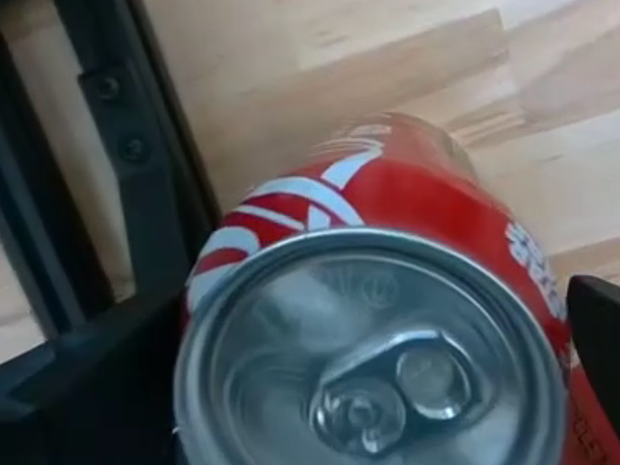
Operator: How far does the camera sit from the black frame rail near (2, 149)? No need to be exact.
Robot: Roughly 183 millimeters.
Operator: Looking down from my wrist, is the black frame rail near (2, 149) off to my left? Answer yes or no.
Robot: Yes.
